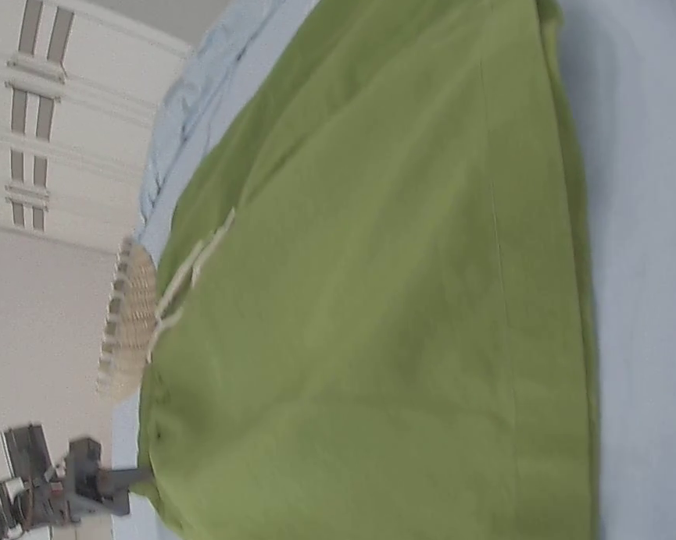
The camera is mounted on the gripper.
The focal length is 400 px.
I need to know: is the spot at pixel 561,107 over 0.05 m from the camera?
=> yes
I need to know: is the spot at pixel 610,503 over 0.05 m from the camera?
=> yes
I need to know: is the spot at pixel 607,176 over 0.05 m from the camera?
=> yes
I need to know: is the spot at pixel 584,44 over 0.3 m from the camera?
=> no
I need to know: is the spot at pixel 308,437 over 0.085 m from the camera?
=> yes
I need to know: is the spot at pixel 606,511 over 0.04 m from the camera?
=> yes
